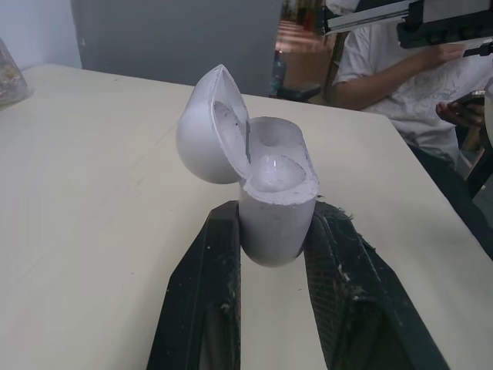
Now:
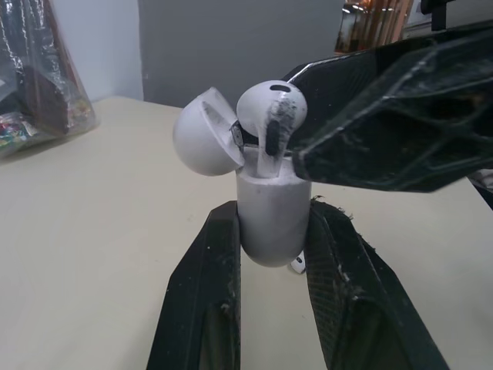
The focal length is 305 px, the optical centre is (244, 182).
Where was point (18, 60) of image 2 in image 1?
out of view
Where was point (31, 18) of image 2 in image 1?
out of view
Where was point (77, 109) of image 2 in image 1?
[3, 75]
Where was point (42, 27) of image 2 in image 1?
out of view
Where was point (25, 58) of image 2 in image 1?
out of view
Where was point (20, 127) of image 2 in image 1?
out of view
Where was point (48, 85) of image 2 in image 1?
out of view
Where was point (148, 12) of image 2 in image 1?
out of view
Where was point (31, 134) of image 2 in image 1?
out of view
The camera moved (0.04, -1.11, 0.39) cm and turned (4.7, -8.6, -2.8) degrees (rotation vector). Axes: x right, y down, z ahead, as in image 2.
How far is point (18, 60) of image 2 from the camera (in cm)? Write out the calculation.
In image 1: out of view, so can't triangulate
Estimated depth ≈ 43.3 cm
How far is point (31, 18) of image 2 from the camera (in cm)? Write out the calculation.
In image 1: out of view, so can't triangulate
Estimated depth ≈ 45.7 cm
